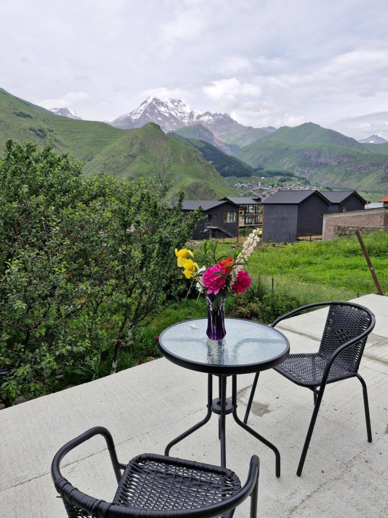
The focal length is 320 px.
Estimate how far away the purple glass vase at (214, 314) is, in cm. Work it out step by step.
Edge pixels: (214, 295), (215, 340)
Real span ≈ 28.8 cm
Apparent span = sqrt((215 - 214)^2 + (340 - 295)^2) = 45 px
Distance from the camera = focal length * real span / apparent span = 320 * 28.8 / 45 = 204.8 cm
